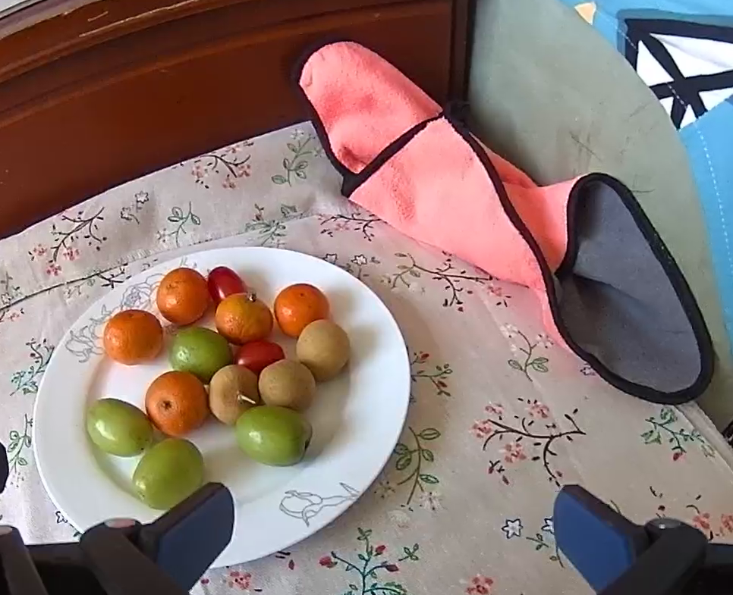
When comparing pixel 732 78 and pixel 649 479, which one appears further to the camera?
pixel 649 479

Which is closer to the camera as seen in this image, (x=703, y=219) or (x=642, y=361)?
(x=703, y=219)

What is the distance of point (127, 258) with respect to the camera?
372 millimetres

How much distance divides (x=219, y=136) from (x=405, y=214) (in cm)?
14.6

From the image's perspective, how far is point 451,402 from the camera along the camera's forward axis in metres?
0.28

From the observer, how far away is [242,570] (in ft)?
0.72

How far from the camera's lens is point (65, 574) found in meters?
0.07

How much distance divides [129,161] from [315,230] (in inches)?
5.70

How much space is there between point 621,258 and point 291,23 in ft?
0.85

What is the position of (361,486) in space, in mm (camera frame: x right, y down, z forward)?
(-3, 82, 234)

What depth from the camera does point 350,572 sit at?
0.22 meters

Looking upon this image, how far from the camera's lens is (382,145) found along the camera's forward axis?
382mm

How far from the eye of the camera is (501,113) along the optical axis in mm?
410

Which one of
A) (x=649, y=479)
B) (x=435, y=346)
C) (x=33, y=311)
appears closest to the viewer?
(x=649, y=479)

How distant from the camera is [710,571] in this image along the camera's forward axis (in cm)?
6.8

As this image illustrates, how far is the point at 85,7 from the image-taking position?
0.896ft

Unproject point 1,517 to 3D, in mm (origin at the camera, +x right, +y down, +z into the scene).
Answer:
(-198, 111, 239)

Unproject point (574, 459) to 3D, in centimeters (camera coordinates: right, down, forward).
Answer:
(10.2, 7.8, 25.5)

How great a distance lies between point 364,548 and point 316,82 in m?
0.29

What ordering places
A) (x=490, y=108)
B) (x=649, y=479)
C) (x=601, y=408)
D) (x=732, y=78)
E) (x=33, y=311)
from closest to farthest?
(x=732, y=78), (x=649, y=479), (x=601, y=408), (x=33, y=311), (x=490, y=108)

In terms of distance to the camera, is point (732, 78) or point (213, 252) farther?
point (213, 252)

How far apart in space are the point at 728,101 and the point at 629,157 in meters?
0.09

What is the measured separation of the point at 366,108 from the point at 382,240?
0.303 feet
